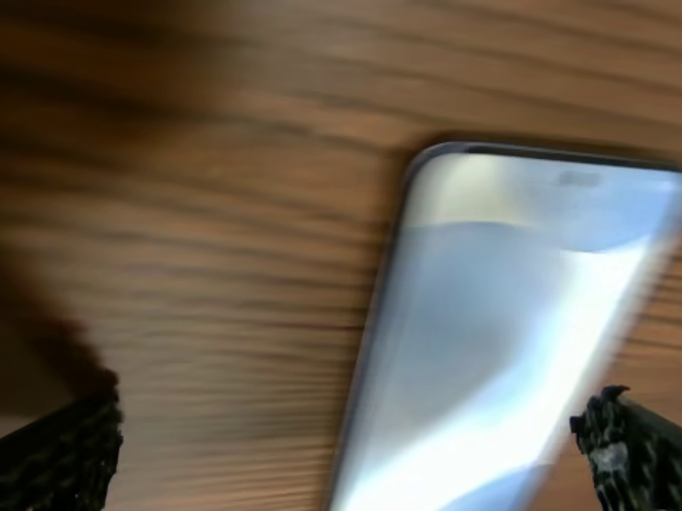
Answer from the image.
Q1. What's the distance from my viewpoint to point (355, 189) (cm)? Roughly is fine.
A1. 9 centimeters

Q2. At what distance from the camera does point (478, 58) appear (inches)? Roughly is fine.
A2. 3 inches

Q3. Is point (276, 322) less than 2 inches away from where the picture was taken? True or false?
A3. false

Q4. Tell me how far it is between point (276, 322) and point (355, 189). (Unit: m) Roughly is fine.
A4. 0.03 meters

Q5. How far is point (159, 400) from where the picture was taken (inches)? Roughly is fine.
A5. 4 inches

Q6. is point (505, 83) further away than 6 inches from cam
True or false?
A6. false

